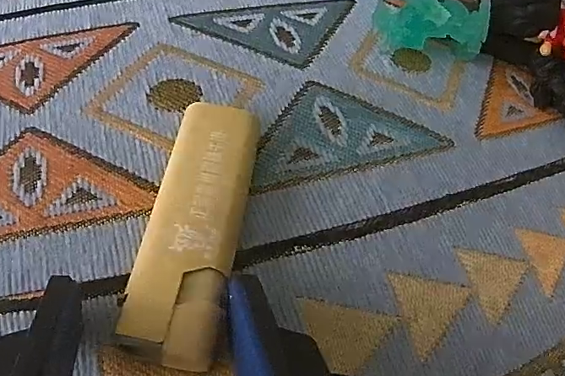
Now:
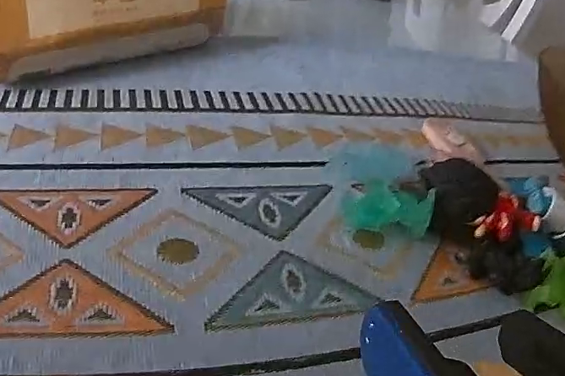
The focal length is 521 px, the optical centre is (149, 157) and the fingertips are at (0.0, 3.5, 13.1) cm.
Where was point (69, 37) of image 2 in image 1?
out of view
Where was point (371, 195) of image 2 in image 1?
[411, 5]
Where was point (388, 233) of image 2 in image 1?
[434, 53]
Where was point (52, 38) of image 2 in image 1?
out of view
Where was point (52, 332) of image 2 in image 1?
[20, 230]
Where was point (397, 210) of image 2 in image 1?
[447, 21]
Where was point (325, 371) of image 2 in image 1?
[388, 240]
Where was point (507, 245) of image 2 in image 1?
out of view
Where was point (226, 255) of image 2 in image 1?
[239, 93]
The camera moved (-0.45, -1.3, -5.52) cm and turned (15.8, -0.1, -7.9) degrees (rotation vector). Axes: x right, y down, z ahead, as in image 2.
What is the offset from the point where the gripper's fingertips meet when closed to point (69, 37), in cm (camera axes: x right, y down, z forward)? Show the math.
In image 1: out of view, so can't triangulate
Estimated depth ≈ 33.6 cm
Right of the camera ≈ -5.3 cm
Down from the camera ≈ -8.0 cm
Offset = (right, down, depth) − fingertips = (-5.3, -8.0, 33.6) − (0.0, 3.5, 13.1) = (-5.3, -11.5, 20.5) cm
If I closed now, would that point be between the fingertips? no
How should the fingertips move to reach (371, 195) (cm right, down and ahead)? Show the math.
In image 1: (411, 5)
Lens distortion: too large to triangulate
Estimated depth ≈ 24.2 cm
Right of the camera ≈ 11.0 cm
Down from the camera ≈ 1.9 cm
Offset = (right, down, depth) − fingertips = (11.0, 1.9, 24.2) − (0.0, 3.5, 13.1) = (11.0, -1.6, 11.1) cm
If I closed now, would that point be between the fingertips? no
